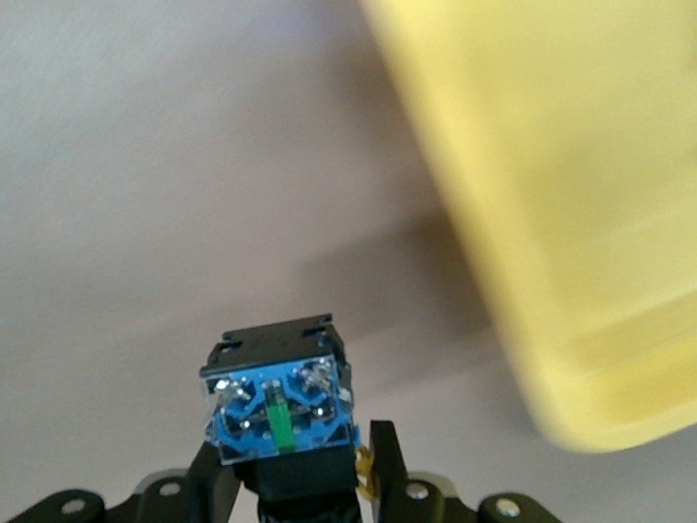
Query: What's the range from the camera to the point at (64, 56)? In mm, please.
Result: ~185 millimeters
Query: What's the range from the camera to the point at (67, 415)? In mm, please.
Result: ~241 millimeters
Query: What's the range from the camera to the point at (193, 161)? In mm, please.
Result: ~202 millimeters
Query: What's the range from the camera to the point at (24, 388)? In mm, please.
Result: ~234 millimeters
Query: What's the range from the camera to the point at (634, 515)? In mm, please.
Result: ~291 millimeters
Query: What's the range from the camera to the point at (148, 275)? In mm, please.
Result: ~218 millimeters
